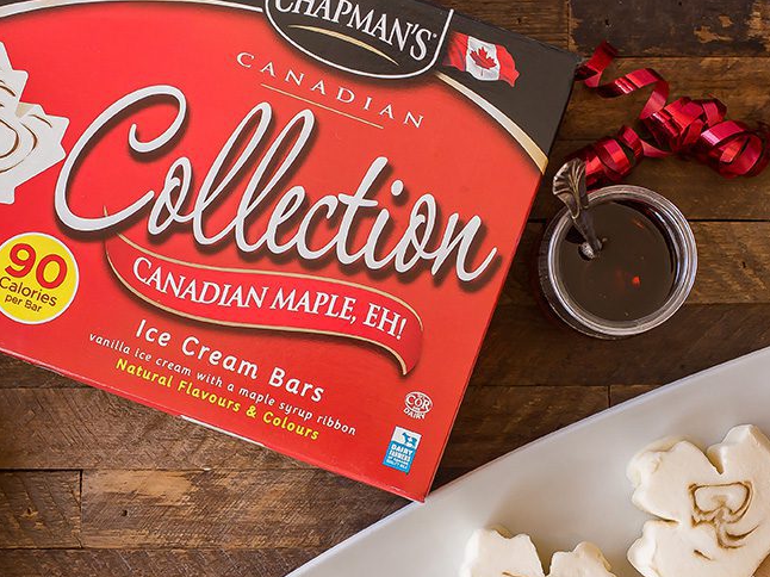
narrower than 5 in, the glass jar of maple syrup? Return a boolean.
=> true
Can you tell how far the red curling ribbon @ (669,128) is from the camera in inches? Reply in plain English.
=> Close to 17.8 in.
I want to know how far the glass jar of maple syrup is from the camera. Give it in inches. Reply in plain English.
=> Looks like 17.3 in.
